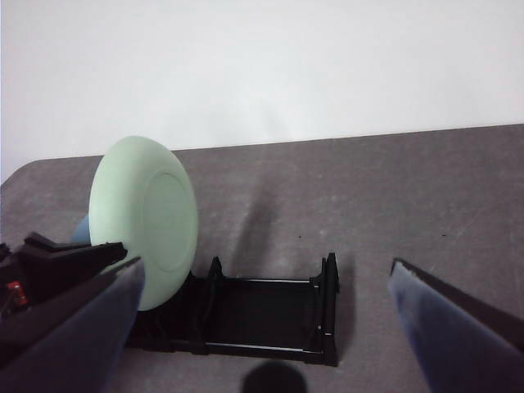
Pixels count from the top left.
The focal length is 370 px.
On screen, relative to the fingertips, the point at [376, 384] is lower.
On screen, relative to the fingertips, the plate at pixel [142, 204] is higher.
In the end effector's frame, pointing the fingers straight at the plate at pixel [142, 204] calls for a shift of 133 millimeters left and 79 millimeters down.
